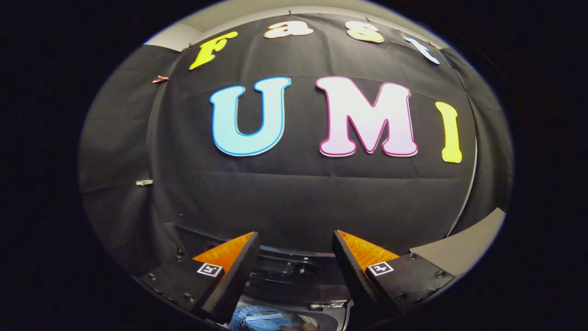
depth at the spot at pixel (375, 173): 447 mm.
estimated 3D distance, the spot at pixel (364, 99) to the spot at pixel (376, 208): 434 mm.
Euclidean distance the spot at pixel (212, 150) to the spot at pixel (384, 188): 656 mm.
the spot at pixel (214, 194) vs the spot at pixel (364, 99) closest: The spot at pixel (364, 99).
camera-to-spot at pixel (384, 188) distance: 448 mm.
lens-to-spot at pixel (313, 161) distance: 473 mm.
